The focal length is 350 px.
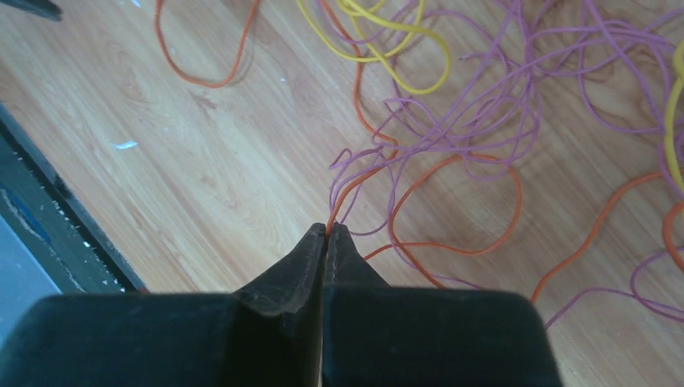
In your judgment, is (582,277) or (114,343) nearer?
(114,343)

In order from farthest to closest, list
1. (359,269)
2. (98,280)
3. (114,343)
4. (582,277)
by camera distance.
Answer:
1. (98,280)
2. (582,277)
3. (359,269)
4. (114,343)

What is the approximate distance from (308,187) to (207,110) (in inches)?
3.25

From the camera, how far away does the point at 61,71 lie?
0.272 metres

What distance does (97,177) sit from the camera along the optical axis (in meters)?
0.302

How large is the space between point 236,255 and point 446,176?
162 mm

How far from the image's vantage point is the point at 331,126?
0.182 meters

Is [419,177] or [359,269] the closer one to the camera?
[359,269]

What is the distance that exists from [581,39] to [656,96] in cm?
3.2

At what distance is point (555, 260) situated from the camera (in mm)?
154

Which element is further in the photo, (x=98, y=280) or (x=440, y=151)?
(x=98, y=280)

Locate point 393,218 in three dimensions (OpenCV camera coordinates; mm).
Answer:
(29, 14, 184)

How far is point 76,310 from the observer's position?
0.108 feet

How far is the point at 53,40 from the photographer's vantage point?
26.4cm

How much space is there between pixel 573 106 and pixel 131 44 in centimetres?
25.5

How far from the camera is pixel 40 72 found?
0.286 meters

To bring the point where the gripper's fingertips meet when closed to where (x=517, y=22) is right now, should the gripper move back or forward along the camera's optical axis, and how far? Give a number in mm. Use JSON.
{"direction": "back", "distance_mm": 18}

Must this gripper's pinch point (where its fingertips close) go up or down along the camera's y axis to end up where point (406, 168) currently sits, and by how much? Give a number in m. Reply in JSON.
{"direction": "up", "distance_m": 0.030}

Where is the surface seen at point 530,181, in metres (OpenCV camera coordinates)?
(0.082, -0.005, 0.148)

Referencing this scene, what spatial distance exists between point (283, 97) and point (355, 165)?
0.179 ft

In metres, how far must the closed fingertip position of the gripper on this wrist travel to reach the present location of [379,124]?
0.061

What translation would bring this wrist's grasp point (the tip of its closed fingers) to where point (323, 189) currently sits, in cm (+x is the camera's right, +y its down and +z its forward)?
(-0.2, -1.9, 4.8)

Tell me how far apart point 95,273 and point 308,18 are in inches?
13.94

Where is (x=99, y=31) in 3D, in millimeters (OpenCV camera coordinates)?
(-165, -111, 237)

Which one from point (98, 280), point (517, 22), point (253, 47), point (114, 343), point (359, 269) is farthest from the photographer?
point (98, 280)

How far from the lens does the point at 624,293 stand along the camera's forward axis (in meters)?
0.146

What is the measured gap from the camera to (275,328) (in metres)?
0.046
